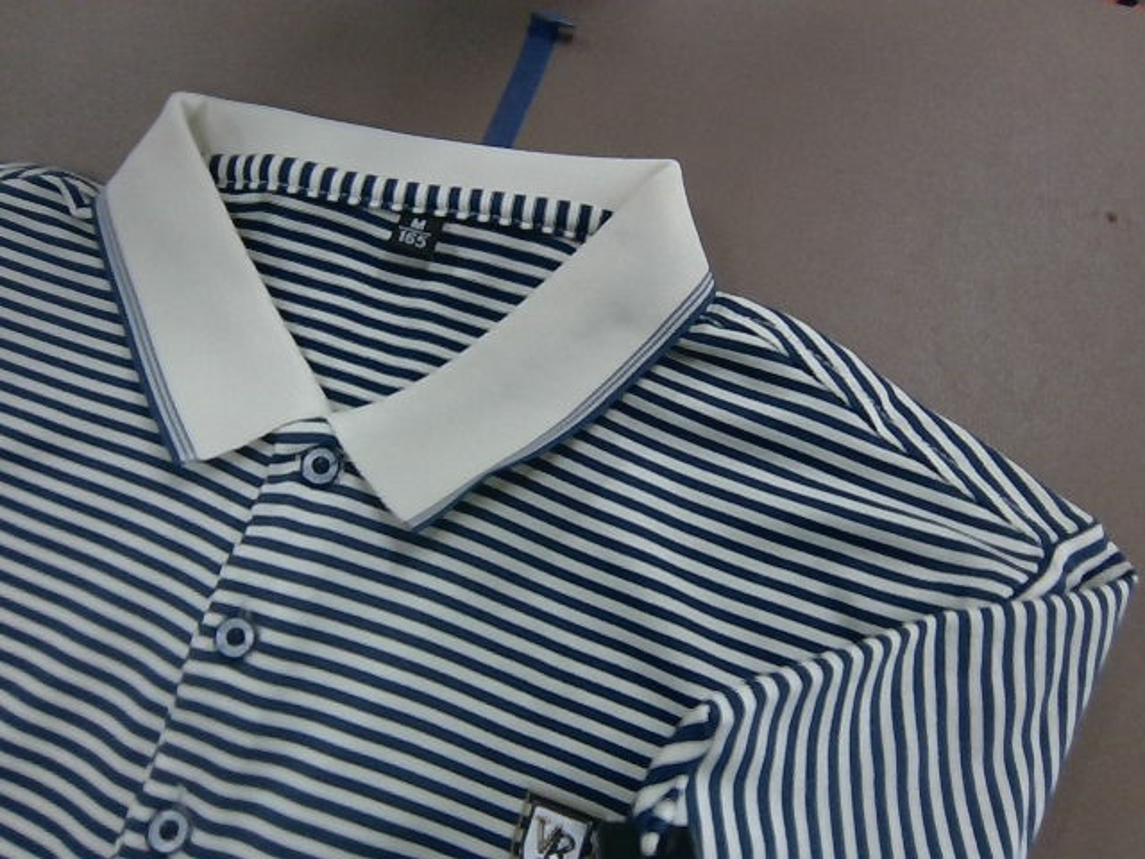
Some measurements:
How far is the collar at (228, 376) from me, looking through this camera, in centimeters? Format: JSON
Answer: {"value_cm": 23.9}
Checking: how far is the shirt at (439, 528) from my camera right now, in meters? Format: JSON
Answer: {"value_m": 0.230}
